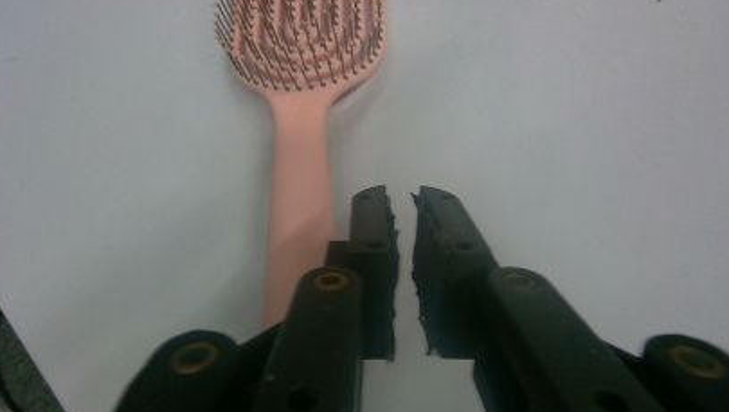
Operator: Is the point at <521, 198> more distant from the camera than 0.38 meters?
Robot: no
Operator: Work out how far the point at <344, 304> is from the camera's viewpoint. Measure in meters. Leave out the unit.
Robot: 0.07
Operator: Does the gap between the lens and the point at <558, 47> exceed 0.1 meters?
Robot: yes
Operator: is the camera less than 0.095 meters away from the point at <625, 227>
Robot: no
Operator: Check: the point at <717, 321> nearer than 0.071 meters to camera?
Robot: no
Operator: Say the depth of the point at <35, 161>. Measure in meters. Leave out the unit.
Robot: 0.18
